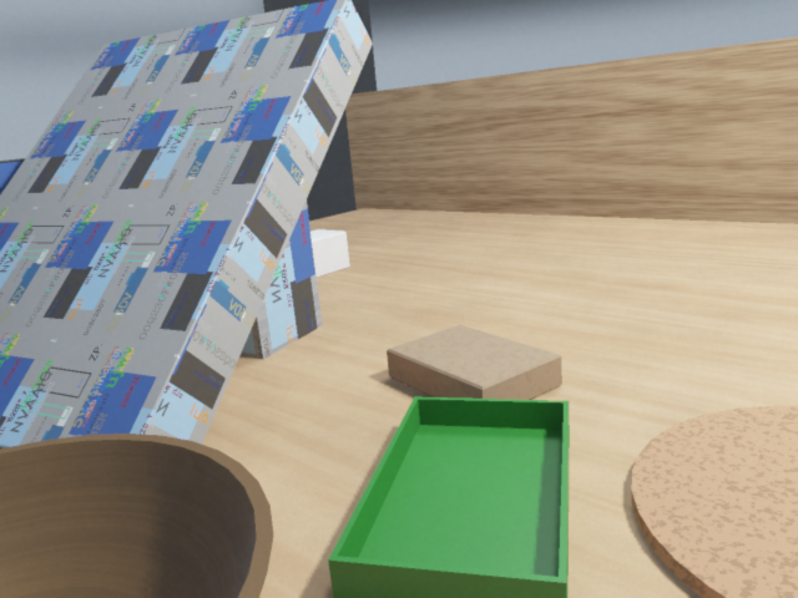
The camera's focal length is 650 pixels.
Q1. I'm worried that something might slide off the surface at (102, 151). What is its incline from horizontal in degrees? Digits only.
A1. 43

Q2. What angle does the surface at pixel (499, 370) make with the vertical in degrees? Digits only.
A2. 90

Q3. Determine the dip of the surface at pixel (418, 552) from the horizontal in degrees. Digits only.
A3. 0

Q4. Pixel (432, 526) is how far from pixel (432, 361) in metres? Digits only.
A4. 0.084

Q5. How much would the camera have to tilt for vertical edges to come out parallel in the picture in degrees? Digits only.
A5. 16

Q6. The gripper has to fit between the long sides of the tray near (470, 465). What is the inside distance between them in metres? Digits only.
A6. 0.047

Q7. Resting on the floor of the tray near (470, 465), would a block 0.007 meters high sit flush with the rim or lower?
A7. Yes

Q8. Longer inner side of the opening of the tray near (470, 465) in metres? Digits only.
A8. 0.079

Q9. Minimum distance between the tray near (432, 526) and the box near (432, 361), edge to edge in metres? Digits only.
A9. 0.005

